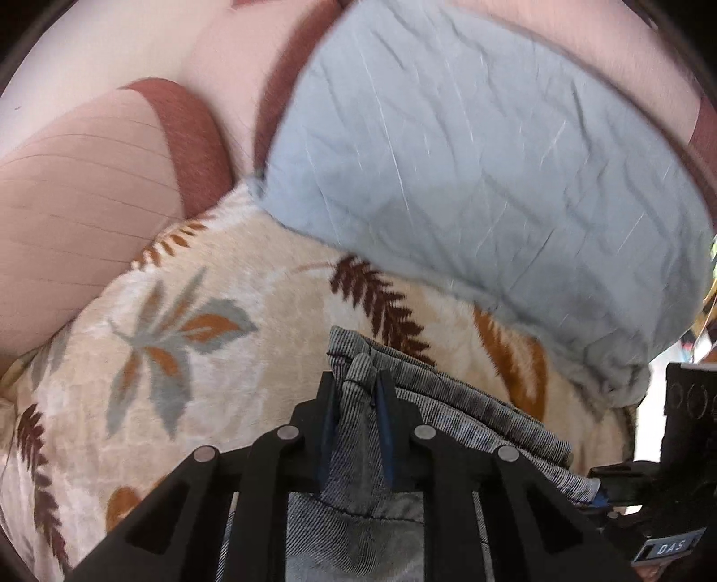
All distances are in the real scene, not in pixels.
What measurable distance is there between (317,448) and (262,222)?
309 mm

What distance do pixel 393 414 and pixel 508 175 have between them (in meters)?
0.268

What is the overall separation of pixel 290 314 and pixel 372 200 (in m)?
0.157

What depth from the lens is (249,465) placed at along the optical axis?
2.37 inches

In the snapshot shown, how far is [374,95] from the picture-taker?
240mm

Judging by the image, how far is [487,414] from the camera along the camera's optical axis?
145mm

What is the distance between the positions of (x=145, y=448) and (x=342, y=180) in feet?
1.080

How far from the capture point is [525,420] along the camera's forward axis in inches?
5.34

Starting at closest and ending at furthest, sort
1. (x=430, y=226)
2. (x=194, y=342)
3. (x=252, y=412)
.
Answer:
(x=252, y=412) → (x=194, y=342) → (x=430, y=226)

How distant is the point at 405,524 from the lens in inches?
4.64

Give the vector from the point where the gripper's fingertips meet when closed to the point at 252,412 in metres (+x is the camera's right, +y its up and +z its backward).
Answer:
(-0.075, -0.043, -0.054)

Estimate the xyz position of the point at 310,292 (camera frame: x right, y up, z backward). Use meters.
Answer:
(-0.042, 0.015, -0.266)

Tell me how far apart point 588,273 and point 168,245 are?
48.9cm

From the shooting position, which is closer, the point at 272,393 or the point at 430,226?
the point at 272,393

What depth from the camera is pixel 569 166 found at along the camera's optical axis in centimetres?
19.2

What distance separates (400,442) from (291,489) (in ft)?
0.116

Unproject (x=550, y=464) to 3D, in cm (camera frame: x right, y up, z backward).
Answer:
(11.9, -9.5, -11.4)

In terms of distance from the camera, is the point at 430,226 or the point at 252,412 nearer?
the point at 252,412

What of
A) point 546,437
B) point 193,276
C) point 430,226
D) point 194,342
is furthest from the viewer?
point 430,226

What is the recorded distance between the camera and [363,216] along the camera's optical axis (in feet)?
1.002

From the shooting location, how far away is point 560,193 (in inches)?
8.24

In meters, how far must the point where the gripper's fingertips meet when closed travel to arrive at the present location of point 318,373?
0.090

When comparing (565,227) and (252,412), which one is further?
(565,227)

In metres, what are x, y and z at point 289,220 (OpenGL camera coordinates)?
(-0.082, 0.112, -0.333)

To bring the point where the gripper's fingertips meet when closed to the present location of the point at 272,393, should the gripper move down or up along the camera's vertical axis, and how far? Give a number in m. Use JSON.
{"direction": "down", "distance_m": 0.030}

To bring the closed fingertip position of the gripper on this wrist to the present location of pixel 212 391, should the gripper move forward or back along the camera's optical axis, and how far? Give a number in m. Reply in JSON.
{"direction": "forward", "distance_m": 0.058}

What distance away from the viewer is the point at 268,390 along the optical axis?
198 mm
